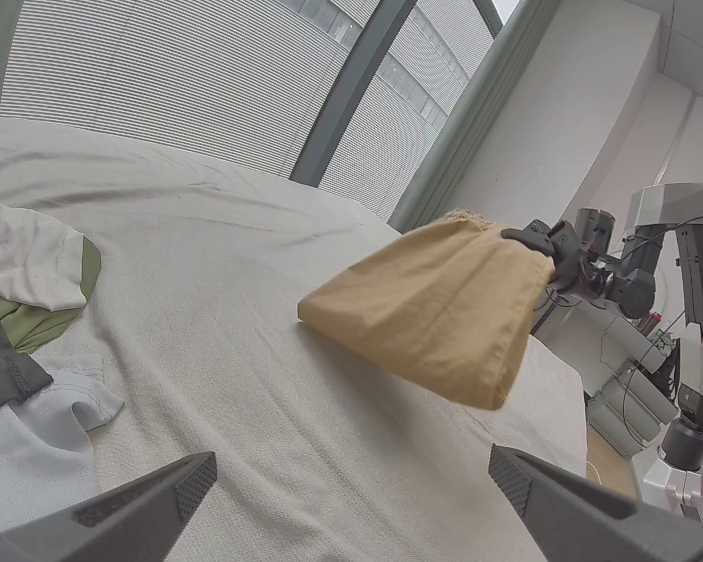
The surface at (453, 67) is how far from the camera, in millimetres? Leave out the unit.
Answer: 1540
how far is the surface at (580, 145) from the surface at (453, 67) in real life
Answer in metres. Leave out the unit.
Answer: 0.966
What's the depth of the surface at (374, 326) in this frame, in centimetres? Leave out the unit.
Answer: 29.2
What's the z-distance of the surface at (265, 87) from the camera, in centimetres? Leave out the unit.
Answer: 111.0
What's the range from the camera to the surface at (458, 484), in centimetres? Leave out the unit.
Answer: 25.8
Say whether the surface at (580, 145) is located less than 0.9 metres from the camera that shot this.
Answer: nope
